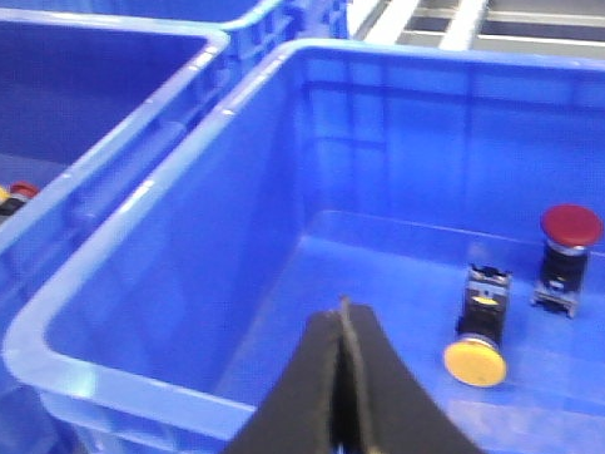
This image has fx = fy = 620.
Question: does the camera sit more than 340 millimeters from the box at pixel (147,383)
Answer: No.

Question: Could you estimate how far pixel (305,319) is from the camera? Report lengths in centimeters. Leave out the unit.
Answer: 46.4

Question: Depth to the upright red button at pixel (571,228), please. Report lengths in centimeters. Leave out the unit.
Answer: 40.1

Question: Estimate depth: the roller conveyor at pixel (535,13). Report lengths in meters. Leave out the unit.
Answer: 1.015

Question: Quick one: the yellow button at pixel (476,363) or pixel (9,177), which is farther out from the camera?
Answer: pixel (9,177)

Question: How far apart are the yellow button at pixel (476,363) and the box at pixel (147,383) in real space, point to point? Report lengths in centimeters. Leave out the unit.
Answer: 23.7

